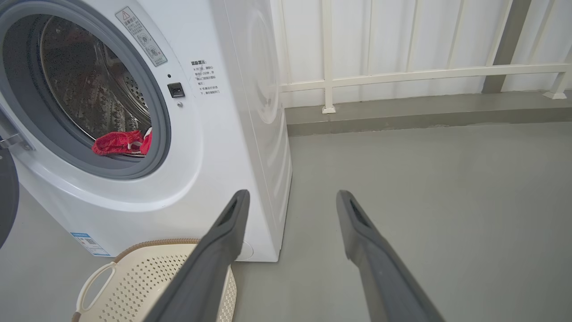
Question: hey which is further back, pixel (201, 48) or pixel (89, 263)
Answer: Pixel (89, 263)

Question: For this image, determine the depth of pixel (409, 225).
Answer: 608 mm

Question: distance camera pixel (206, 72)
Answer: 308 mm

